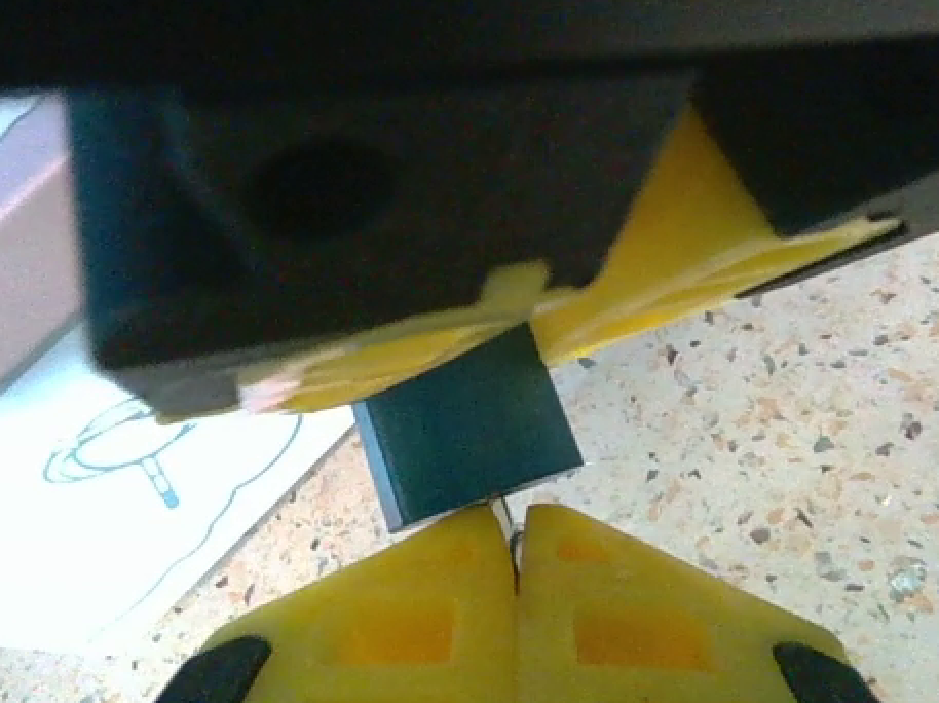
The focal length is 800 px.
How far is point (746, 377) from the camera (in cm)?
12.9
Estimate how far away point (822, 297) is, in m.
0.129
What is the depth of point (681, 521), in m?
0.126
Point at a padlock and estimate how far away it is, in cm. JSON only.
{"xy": [465, 430], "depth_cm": 8.5}
